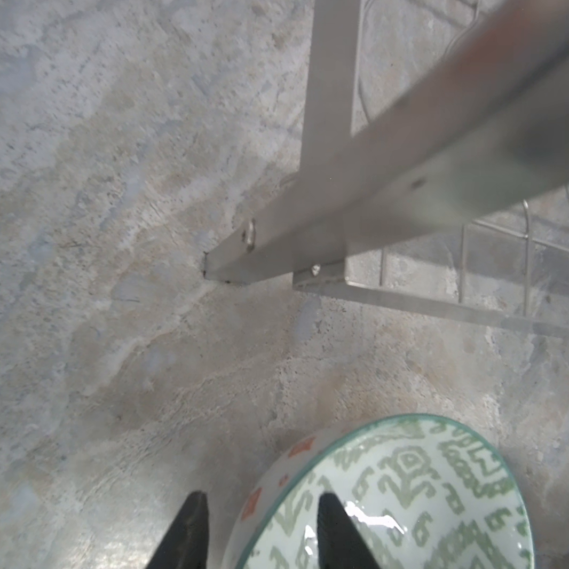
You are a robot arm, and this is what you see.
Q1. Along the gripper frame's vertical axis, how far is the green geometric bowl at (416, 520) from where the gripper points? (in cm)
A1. 6.0 centimetres down

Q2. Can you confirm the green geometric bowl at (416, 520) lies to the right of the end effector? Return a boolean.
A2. true

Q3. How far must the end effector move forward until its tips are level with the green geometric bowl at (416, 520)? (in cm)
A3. 3.7 centimetres

